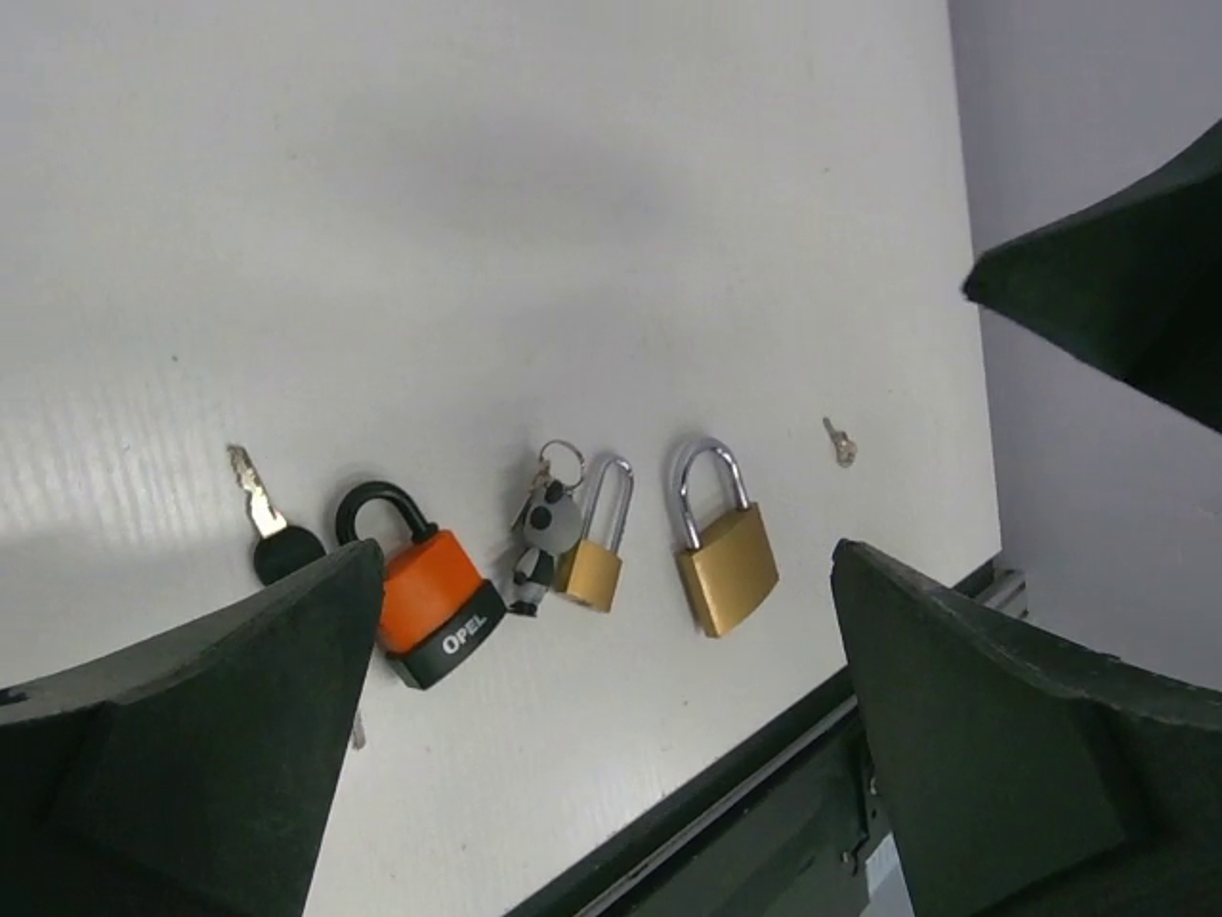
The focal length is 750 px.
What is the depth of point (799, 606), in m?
0.475
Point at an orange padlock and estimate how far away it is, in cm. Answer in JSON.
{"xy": [443, 610], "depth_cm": 26.5}
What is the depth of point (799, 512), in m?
0.479
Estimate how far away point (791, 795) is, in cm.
45.7
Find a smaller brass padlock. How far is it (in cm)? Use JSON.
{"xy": [587, 577], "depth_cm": 33.1}
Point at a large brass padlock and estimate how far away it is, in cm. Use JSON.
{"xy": [728, 564], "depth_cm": 39.7}
